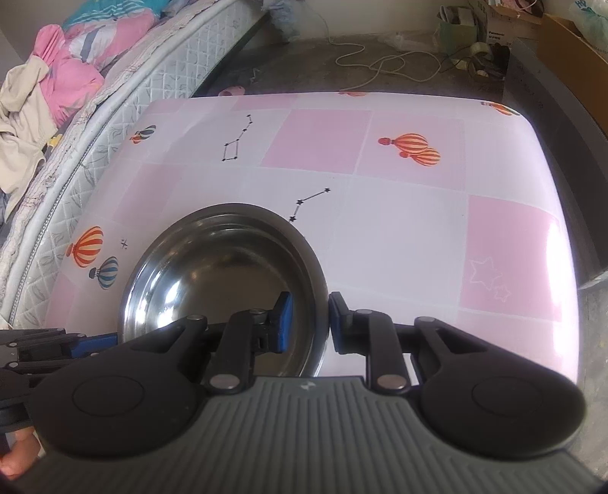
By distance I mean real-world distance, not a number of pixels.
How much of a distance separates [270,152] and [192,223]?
142 millimetres

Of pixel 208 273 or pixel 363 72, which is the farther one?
pixel 363 72

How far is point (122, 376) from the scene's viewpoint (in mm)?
50

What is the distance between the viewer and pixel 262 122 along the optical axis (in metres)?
0.326

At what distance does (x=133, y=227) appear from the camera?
0.988ft

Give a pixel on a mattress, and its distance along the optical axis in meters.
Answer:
(114, 125), 0.595 meters

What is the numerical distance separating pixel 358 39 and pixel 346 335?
1.613 metres

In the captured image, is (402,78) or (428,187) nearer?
(428,187)

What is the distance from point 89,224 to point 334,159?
1.171 feet

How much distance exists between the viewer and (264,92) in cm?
119.3

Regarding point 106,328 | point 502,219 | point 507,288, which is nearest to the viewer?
point 507,288

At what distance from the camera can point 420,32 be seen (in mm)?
1134

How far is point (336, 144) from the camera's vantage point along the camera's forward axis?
274 mm

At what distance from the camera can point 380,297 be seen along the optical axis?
0.193m

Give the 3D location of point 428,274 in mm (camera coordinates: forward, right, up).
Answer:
(191, 87, -30)

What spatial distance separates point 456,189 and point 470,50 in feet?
3.626

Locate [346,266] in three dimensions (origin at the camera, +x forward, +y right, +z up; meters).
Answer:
(0.212, 0.030, -0.025)

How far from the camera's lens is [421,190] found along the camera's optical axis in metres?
0.224
